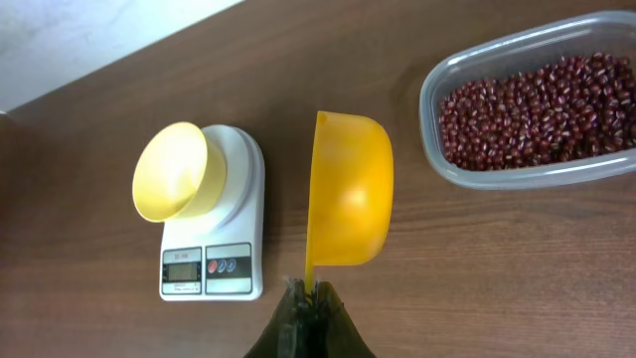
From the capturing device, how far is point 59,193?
2.055ft

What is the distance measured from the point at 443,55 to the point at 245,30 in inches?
12.79

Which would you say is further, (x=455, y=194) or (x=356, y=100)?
(x=356, y=100)

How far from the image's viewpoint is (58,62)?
69.5cm

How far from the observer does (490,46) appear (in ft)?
0.845

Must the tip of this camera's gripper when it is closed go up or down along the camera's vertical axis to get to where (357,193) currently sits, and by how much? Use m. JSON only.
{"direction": "up", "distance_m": 0.030}

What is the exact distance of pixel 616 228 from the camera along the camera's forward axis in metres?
0.246

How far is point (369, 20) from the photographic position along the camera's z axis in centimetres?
41.9

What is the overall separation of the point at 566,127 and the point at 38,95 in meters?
1.069

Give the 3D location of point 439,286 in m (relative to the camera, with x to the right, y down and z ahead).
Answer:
(0.111, 0.097, 0.287)

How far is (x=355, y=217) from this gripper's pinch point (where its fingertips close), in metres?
0.027

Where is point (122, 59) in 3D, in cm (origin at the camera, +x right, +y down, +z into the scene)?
(-41.2, -25.5, 68.4)

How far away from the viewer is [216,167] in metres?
0.363

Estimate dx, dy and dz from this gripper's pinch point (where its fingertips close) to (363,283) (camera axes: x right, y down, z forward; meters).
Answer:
(0.047, 0.069, 0.222)

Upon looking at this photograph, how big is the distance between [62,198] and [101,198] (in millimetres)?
130

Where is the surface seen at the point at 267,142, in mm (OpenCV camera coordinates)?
(-63, -47, 428)

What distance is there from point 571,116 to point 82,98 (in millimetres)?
859

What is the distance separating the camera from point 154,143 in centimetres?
39.7

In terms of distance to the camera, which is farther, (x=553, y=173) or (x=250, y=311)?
(x=250, y=311)

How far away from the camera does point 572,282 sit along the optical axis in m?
0.247

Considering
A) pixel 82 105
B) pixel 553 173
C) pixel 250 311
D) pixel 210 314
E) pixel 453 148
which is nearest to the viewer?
pixel 553 173

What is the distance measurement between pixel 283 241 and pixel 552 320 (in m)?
0.255

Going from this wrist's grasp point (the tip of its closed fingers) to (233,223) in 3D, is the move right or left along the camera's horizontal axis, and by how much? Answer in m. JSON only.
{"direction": "left", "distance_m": 0.097}

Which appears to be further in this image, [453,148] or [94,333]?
[94,333]

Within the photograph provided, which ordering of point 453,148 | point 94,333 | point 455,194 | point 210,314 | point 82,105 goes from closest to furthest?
1. point 453,148
2. point 455,194
3. point 210,314
4. point 94,333
5. point 82,105

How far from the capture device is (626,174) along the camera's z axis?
254mm

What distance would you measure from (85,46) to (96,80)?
0.252 feet
